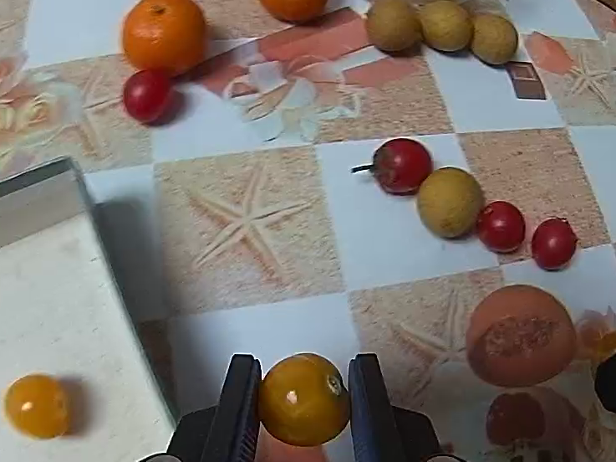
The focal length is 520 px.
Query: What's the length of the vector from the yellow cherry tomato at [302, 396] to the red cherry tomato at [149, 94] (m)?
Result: 0.140
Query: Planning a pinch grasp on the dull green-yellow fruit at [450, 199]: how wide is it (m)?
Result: 0.024
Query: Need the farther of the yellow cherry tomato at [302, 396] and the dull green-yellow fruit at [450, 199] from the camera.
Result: dull green-yellow fruit
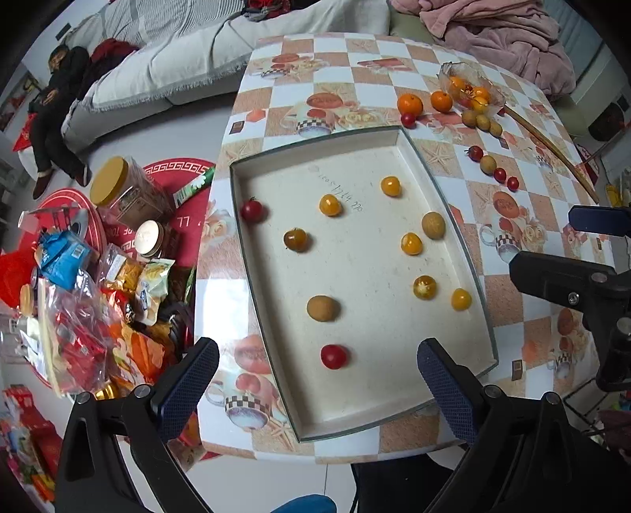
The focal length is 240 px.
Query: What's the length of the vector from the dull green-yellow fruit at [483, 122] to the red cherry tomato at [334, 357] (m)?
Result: 0.401
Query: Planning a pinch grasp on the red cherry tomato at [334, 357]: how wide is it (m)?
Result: 0.024
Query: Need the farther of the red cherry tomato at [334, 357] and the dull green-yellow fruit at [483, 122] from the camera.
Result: dull green-yellow fruit
